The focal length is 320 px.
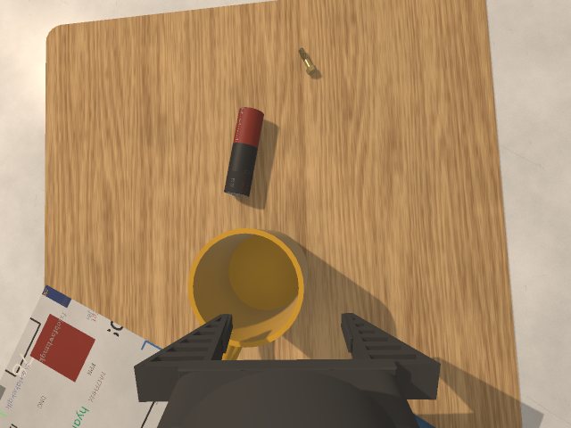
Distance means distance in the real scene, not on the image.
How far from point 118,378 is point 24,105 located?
10.44 inches

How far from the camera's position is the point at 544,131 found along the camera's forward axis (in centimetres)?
25.3

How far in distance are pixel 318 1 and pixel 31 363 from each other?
0.41 metres

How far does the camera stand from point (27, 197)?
294 mm

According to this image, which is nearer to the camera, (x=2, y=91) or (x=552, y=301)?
(x=552, y=301)

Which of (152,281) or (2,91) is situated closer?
(152,281)

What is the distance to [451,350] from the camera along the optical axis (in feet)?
0.82

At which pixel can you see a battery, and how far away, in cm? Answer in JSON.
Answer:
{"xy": [244, 152], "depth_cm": 25.3}

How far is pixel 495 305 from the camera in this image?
0.812 ft

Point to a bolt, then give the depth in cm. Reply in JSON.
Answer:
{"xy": [307, 61], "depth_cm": 26.7}

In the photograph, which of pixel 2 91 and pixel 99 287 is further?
pixel 2 91

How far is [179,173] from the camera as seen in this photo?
0.28 metres

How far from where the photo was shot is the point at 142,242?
0.28 meters

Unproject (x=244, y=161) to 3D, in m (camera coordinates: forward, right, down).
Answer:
(0.254, -0.032, -0.041)

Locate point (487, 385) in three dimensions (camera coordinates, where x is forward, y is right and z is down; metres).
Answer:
(0.245, 0.155, 0.132)

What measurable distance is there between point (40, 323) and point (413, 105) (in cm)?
37.4

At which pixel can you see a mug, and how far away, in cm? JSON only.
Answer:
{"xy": [249, 284], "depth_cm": 26.3}

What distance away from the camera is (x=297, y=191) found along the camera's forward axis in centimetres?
26.8

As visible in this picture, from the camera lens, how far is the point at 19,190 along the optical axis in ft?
0.97

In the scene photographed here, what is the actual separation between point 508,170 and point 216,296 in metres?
0.25
